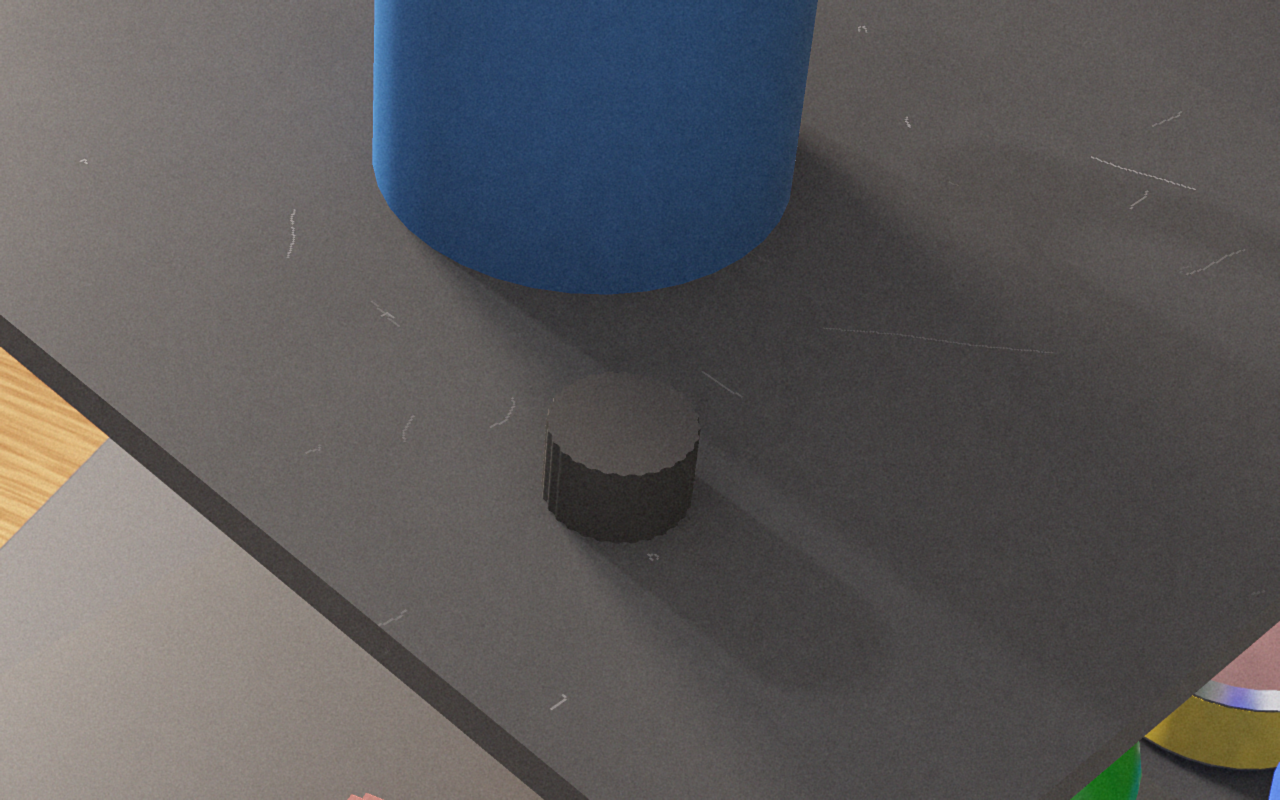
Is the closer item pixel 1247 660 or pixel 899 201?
pixel 899 201

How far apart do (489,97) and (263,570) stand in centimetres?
22.5

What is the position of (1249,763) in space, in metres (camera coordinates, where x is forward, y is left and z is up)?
(0.815, -0.181, -0.108)

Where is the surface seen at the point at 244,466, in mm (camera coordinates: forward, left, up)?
(401, 58, -10)

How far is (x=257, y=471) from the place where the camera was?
0.401 m

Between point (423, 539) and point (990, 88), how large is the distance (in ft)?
0.501

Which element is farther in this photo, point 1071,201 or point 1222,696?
point 1222,696

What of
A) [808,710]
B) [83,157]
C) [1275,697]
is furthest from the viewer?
[1275,697]

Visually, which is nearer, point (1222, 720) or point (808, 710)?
point (808, 710)

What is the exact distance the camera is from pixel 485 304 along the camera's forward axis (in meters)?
0.433

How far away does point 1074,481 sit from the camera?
1.353 ft

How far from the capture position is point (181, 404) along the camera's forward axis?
41.0 cm

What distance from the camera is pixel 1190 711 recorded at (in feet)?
2.647

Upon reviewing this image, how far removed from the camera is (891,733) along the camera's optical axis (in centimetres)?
37.2

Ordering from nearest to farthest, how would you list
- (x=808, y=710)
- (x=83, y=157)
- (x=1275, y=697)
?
(x=808, y=710) < (x=83, y=157) < (x=1275, y=697)

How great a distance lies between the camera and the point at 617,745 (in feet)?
1.203

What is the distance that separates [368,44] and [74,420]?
5.853ft

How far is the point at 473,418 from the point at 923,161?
0.103 metres

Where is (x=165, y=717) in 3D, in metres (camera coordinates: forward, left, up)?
(0.581, 0.100, -0.067)

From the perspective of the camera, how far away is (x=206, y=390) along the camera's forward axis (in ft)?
1.354

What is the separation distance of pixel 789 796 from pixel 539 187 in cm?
11.0

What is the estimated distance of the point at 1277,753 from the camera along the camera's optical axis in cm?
81.4

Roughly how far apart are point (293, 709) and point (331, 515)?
0.199 metres
